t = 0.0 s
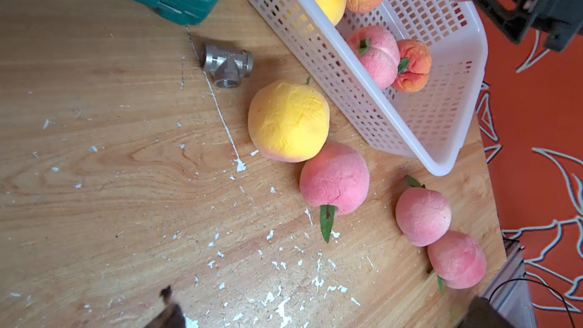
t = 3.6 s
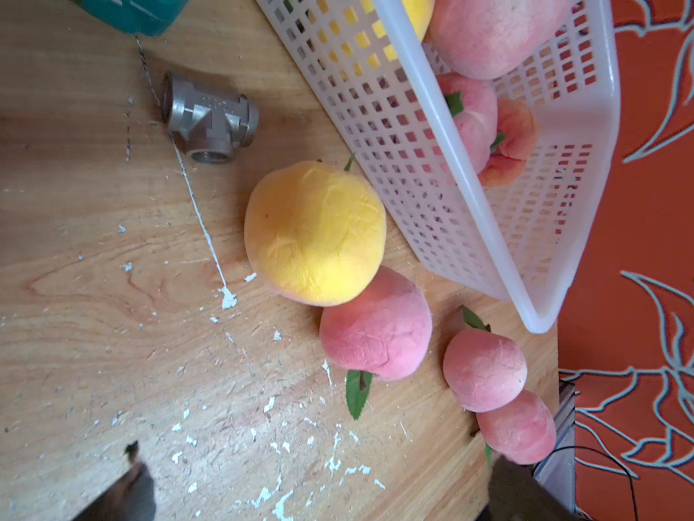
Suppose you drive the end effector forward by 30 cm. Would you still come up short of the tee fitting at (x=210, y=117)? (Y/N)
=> N
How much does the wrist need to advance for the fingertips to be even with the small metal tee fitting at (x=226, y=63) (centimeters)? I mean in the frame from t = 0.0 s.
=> about 21.7 cm
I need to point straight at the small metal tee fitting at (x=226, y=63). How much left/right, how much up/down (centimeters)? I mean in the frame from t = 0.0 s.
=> left by 8.5 cm / up by 3.9 cm
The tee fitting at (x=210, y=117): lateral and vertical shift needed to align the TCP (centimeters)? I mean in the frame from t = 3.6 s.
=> left by 5.2 cm / up by 8.5 cm
